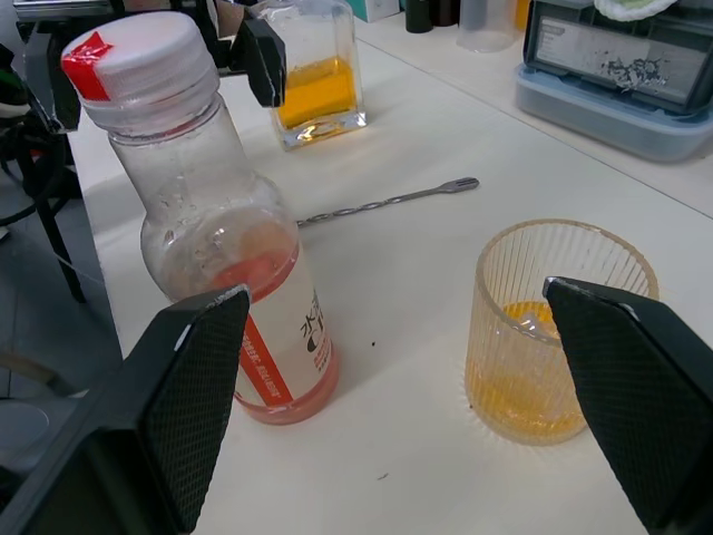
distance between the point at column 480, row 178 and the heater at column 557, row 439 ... Can't see any heater.
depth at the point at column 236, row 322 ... 9.4 cm.
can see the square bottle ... Yes.
